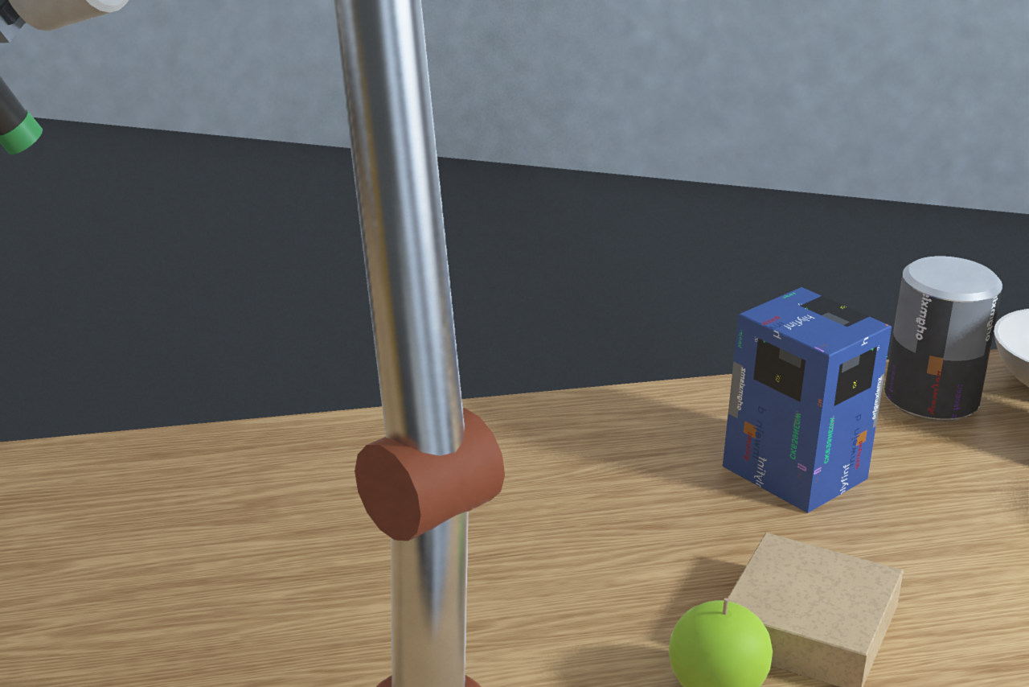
> Does the gap between the lens and the can located at column 942, row 338 exceed 0.8 m?
yes
> What's the spatial distance between the surface at column 290, row 489 and the can located at column 942, row 338, in meters? No need to be exact.
about 0.50 m
> Tell me the distance from the viewpoint to the box located at column 805, row 397. Measure in meters. No need to be exact.
about 1.10 m
> please estimate depth for the surface at column 481, row 38
Measure in meters. No need to be exact.
about 3.84 m
